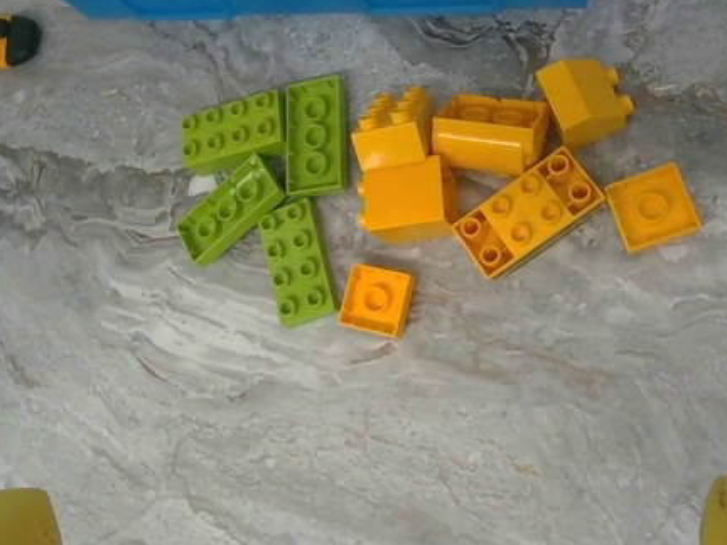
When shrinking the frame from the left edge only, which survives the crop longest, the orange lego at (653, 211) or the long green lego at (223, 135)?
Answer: The orange lego
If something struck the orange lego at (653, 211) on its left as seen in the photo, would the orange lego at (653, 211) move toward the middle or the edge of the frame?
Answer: The edge
